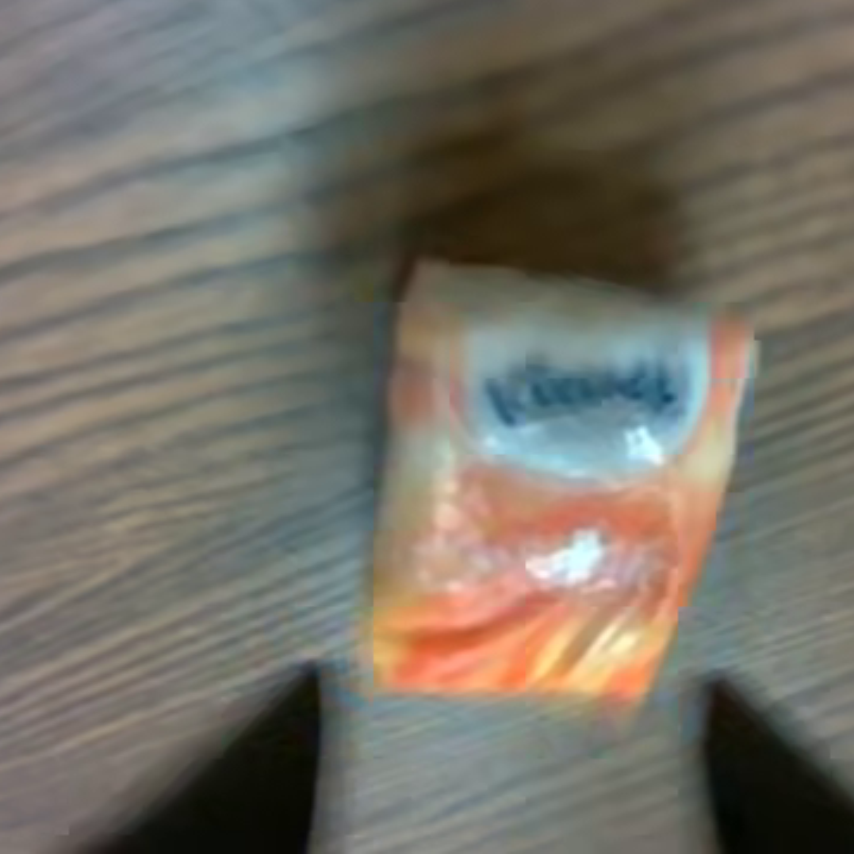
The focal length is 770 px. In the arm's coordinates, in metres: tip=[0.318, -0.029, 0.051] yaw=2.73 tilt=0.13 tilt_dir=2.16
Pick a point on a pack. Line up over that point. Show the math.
Pack: at (555, 484)
Where the gripper would land: (505, 613)
Error right in the image ≈ 0.008 m
Error up in the image ≈ 0.020 m
Image right, in the arm's axes = (cos(yaw), sin(yaw)) = (cos(2.73), sin(2.73)) = (-0.916, 0.400)
Image up, in the arm's axes = (-sin(yaw), cos(yaw)) = (-0.400, -0.916)
Move = error right * image right + error up * image up = 0.008 * (-0.916, 0.400) + 0.020 * (-0.400, -0.916) = (-0.015, -0.015) m
Goal = tip + move = (0.318, -0.029) + (-0.015, -0.015) = (0.303, -0.044) m
Distance to move = sqrt((-0.015)^2 + (-0.015)^2) = 0.021 m
Lined up already (within 0.02 m)? 0.021 >= 0.02, so no
